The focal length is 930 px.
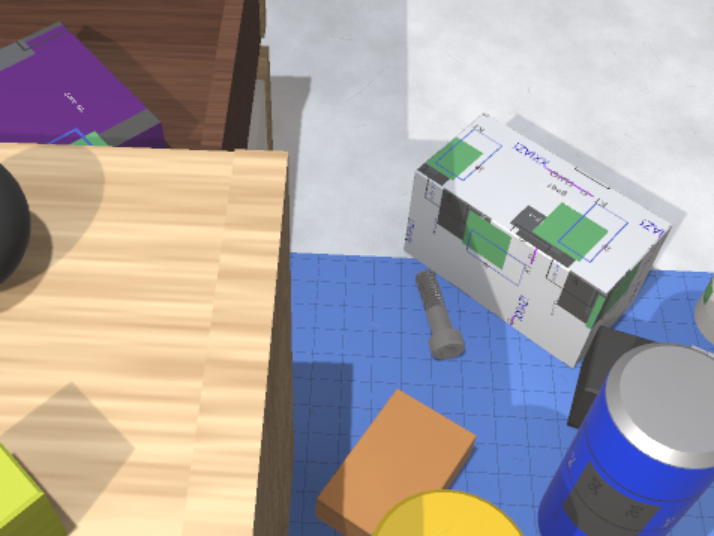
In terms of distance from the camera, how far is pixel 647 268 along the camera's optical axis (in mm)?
509

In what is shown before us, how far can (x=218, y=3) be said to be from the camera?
457mm

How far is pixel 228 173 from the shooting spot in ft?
0.960

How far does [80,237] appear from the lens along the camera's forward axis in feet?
0.901

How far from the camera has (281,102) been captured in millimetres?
632

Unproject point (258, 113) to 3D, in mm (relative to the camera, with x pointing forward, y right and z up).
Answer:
(503, -54, 84)

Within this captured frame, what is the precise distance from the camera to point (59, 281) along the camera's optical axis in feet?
0.869

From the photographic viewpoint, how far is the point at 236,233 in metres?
0.278

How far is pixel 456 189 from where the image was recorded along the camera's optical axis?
496mm
